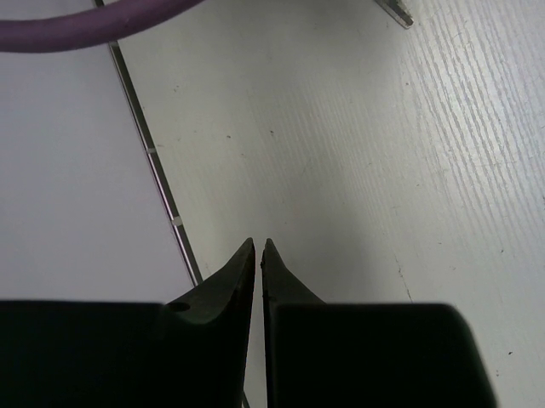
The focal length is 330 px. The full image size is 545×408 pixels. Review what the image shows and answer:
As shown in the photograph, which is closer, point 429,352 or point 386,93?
point 429,352

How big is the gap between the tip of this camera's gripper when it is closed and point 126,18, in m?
0.098

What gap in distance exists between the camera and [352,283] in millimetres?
242

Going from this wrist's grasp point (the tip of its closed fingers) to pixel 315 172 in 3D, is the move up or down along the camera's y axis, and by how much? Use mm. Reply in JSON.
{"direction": "up", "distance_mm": 42}

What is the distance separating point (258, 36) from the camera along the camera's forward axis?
23.7 centimetres

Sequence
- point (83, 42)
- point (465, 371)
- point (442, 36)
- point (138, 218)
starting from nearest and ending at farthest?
point (465, 371) → point (83, 42) → point (442, 36) → point (138, 218)

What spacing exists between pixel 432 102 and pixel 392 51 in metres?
0.041

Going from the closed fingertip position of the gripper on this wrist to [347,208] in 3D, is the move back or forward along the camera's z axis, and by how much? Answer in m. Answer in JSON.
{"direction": "forward", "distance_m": 0.085}

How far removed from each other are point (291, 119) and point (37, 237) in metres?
0.294

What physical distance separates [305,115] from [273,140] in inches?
1.15

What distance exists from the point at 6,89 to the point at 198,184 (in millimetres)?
232

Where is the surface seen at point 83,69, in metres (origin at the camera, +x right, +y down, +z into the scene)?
(-0.167, -0.124, 0.291)

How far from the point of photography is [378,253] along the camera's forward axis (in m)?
0.232

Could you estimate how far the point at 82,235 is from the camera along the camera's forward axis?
32.1cm

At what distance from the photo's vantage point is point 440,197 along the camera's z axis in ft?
0.700

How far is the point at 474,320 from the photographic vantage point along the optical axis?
0.217m

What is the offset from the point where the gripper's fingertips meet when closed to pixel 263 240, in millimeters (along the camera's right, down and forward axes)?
(-1, 8, 110)

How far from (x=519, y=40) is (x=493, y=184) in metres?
0.083

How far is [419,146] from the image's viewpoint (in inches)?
8.40

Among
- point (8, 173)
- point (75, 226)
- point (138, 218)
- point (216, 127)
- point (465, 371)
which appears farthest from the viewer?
point (8, 173)

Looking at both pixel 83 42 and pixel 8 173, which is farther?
pixel 8 173

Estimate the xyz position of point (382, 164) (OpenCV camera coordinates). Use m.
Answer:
(0.073, -0.030, 0.222)

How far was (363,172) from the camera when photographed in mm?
228

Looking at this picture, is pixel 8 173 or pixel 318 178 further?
pixel 8 173

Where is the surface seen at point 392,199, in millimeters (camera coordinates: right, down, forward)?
(80, -7, 224)

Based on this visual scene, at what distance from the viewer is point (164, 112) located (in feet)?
0.895

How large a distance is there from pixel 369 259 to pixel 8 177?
1.204 ft
